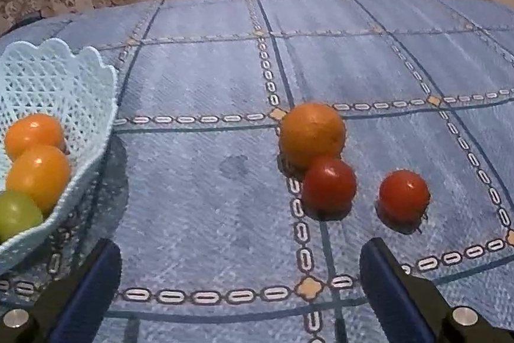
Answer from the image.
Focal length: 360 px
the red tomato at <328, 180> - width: 2.8 cm.
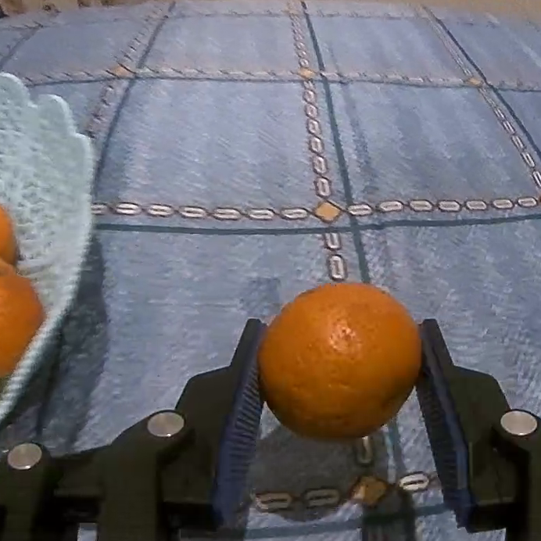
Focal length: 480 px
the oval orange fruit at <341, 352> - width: 3.6 cm.
